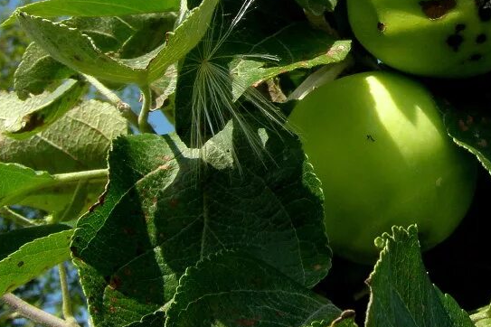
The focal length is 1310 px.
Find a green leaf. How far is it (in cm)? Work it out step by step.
Location: (194, 221)
Opposite edges: (73, 254), (316, 187)
Apparent size = √((316 − 73)² + (254 − 187)²) = 252 px
Real size ≈ 7.0 cm
Depth = focal length × real size / apparent size = 1310 × 7.0 / 252 = 36.4 cm
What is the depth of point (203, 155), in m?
0.38
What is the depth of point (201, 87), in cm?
37.3
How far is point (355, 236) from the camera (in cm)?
38.0
